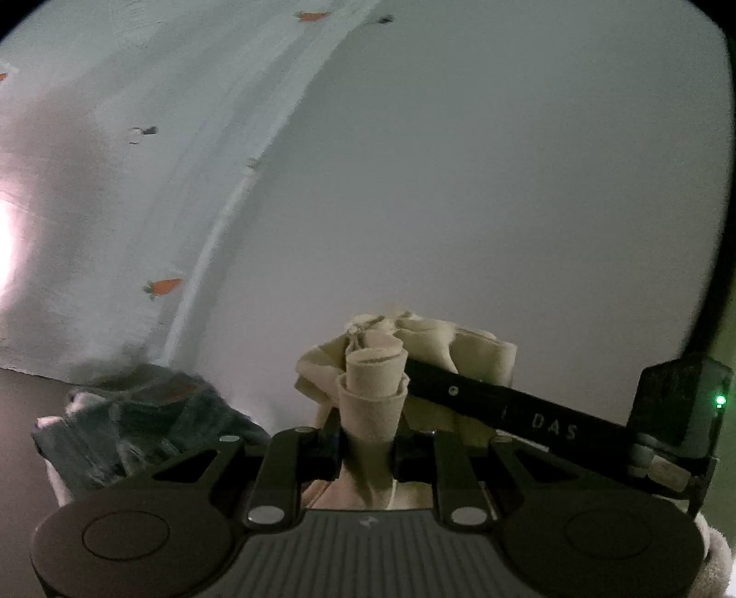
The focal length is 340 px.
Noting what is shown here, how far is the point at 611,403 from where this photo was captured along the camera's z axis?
272 millimetres

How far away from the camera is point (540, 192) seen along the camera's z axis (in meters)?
0.322

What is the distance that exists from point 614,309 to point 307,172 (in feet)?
1.500

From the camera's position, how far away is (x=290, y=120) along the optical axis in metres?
0.518

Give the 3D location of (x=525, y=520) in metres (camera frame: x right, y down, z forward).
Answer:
(0.030, 0.036, 0.054)

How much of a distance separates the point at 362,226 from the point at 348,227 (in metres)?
0.021

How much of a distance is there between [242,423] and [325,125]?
457mm

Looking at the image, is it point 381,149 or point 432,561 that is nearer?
point 432,561

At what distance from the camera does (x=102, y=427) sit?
10.39 inches

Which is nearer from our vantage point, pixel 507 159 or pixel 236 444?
pixel 236 444

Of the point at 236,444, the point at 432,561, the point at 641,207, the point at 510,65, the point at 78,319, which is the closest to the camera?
the point at 432,561

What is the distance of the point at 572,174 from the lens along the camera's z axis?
30.4 centimetres

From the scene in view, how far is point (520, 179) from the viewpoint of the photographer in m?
0.334

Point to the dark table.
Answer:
(19, 400)

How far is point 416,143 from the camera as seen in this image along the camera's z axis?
1.315ft

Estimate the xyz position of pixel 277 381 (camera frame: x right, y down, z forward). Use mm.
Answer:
(-130, 71, 479)

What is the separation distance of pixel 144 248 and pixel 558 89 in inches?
26.02

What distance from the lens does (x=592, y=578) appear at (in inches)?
1.42
